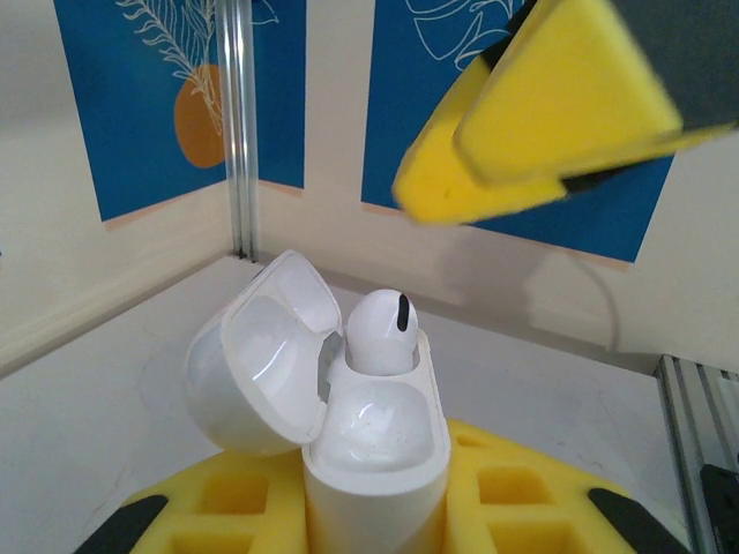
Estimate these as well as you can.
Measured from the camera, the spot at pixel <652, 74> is 8.4 centimetres away.
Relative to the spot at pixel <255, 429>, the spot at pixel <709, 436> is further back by 44.0 centimetres.
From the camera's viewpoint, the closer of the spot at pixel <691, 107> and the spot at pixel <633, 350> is the spot at pixel <691, 107>.
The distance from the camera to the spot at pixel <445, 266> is 74.1 centimetres.
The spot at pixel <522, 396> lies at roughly 54.7 centimetres from the camera.
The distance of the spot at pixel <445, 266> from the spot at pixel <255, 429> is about 68.7 centimetres.
